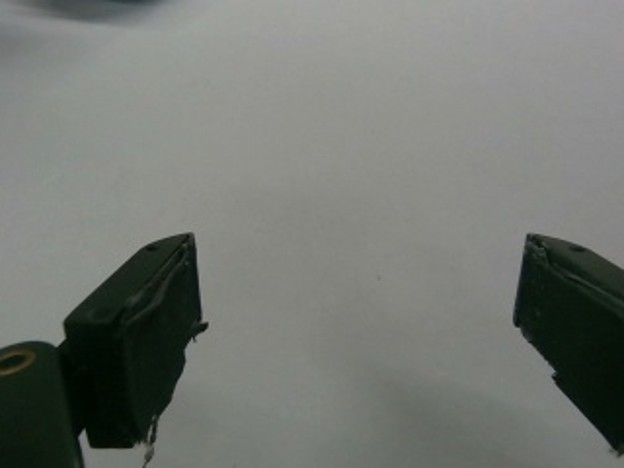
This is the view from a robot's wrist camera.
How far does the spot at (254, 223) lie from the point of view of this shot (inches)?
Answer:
7.0in
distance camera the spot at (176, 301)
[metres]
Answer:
0.083m
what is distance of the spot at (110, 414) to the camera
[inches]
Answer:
2.7in
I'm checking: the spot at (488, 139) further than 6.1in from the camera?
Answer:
Yes
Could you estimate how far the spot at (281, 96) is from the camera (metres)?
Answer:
0.230m
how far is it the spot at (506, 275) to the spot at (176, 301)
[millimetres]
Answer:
125mm
